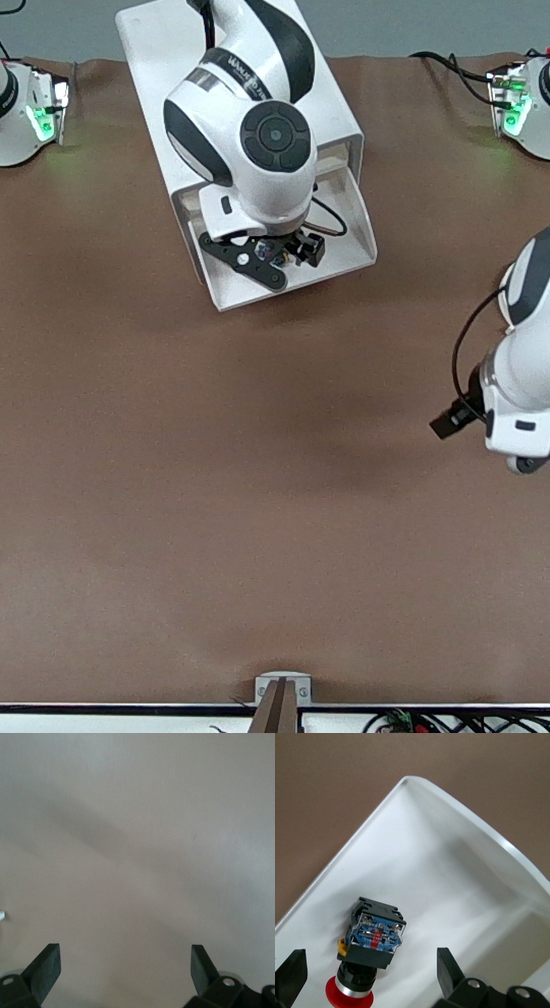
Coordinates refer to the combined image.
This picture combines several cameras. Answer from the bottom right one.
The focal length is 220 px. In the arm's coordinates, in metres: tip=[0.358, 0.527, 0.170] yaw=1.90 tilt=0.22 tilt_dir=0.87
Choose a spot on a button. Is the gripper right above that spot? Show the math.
Button: pixel (372, 942)
Spot straight below the gripper: (371, 951)
Error right in the picture ≈ 0.000 m
Error up in the picture ≈ 0.014 m
Picture right, in the arm's axes = (cos(yaw), sin(yaw)) = (cos(1.90), sin(1.90)) = (-0.323, 0.946)
Picture up, in the arm's axes = (-sin(yaw), cos(yaw)) = (-0.946, -0.323)
Move = error right × picture right + error up × picture up = 0.000 × (-0.323, 0.946) + 0.014 × (-0.946, -0.323) = (-0.013, -0.005) m
New position = tip + move = (0.358, 0.527) + (-0.013, -0.005) = (0.345, 0.522) m
Length of the move = √((-0.013)² + (-0.005)²) = 0.014 m
Lined up (within 0.02 m)? 0.014 < 0.02, so yes
